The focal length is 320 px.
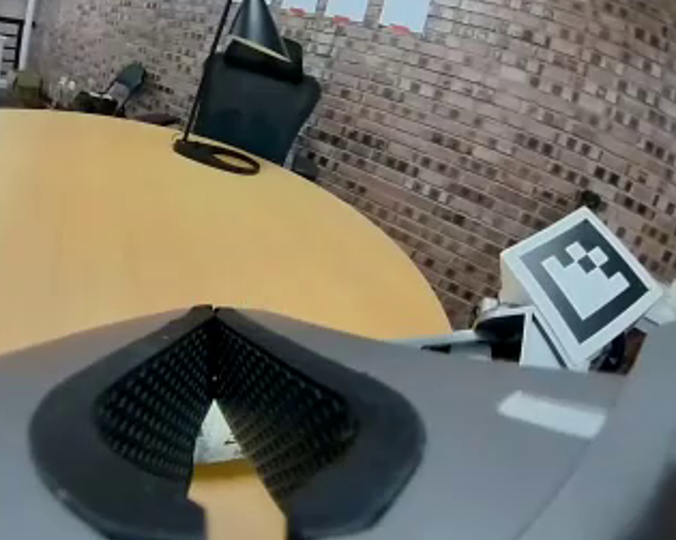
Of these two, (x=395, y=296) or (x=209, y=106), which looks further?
(x=209, y=106)

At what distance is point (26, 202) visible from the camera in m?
0.276

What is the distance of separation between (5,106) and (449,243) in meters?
4.111

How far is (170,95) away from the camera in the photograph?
182.1 cm

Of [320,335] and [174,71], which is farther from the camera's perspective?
[174,71]

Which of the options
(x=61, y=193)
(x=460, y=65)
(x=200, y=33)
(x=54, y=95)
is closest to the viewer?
(x=61, y=193)

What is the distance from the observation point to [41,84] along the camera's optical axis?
2301mm

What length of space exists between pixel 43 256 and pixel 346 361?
32.4cm

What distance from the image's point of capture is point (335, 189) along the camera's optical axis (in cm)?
170.9

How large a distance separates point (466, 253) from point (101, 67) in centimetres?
313.2

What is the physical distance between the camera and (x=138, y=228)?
1.171 ft

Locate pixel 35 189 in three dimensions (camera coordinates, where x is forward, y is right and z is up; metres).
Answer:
(0.302, -0.399, 0.081)

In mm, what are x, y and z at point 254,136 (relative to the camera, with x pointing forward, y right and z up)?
(1242, -326, 548)

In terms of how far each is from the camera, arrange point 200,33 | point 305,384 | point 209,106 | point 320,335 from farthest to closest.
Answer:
point 200,33, point 209,106, point 320,335, point 305,384

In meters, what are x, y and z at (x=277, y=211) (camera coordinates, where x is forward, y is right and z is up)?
(0.580, -0.104, 0.103)

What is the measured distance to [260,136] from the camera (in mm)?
1246

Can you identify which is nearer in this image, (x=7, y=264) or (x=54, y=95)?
(x=7, y=264)

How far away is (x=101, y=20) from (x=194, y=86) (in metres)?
1.486

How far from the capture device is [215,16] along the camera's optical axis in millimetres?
1501

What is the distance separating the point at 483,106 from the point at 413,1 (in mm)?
584

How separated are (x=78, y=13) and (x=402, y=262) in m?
3.744

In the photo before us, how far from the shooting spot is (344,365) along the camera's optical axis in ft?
0.298

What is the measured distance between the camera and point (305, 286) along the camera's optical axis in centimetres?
42.2
